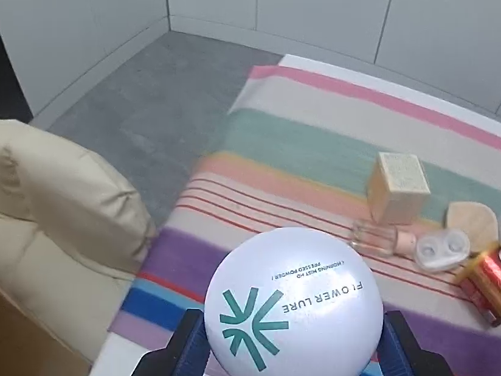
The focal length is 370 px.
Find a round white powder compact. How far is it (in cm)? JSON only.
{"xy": [293, 314], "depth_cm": 11.2}
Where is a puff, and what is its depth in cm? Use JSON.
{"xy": [472, 222], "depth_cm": 36.1}
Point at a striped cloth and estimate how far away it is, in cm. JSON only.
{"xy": [293, 130], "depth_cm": 43.5}
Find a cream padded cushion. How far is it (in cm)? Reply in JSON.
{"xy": [7, 179], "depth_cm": 32.5}
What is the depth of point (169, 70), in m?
1.250
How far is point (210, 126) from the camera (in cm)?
109.3
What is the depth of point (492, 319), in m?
0.294
